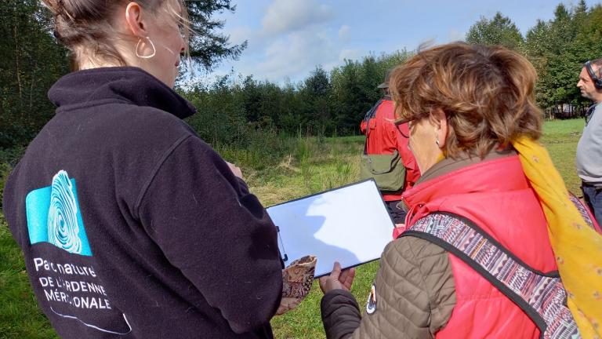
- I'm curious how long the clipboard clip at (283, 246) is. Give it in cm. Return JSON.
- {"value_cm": 9.6}
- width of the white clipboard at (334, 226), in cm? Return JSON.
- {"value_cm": 21.0}
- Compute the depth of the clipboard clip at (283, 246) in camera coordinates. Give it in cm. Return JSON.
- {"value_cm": 157.7}
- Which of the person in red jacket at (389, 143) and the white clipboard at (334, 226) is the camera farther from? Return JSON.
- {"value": "person in red jacket"}
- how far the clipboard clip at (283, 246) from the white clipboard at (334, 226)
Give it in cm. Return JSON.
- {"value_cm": 15.2}
